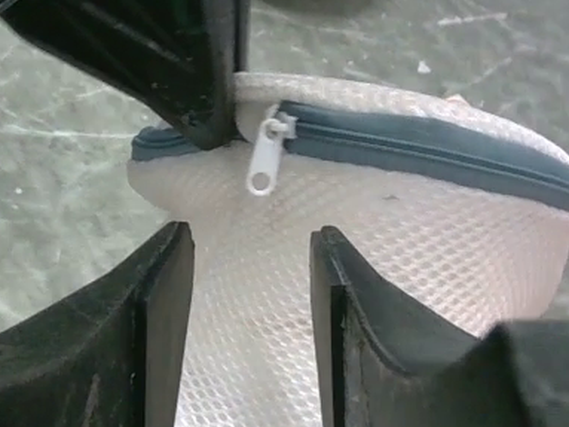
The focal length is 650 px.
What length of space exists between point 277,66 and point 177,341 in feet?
1.18

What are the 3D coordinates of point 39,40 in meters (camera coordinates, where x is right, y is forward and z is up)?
(-0.067, 0.171, 0.047)

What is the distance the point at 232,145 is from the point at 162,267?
9.7 centimetres

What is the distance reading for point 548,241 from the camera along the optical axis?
0.20 meters

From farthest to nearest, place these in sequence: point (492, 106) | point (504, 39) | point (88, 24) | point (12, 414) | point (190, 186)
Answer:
1. point (504, 39)
2. point (492, 106)
3. point (190, 186)
4. point (88, 24)
5. point (12, 414)

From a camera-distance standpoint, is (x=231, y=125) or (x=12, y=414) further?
(x=231, y=125)

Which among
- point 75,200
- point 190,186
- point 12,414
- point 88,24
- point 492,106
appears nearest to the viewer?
point 12,414

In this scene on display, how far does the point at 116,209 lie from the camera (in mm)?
371

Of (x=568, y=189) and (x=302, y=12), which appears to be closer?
(x=568, y=189)

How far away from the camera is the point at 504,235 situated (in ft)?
0.62

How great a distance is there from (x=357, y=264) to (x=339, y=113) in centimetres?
7.2

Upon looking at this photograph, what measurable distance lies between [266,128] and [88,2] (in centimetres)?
5.8

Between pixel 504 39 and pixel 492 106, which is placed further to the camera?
pixel 504 39

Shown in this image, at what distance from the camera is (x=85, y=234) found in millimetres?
358

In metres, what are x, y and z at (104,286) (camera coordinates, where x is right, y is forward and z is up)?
(-0.029, 0.104, -0.011)

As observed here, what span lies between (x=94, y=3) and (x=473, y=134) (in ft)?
0.35

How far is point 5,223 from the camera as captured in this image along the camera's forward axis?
1.147 feet

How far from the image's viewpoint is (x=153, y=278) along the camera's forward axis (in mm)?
110

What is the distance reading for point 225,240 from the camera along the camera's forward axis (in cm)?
20.4

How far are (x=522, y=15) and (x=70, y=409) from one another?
1.977ft

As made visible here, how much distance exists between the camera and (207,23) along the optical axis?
0.16m

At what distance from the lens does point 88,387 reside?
0.08m

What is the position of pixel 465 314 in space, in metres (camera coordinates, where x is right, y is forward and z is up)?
(0.053, 0.193, -0.029)
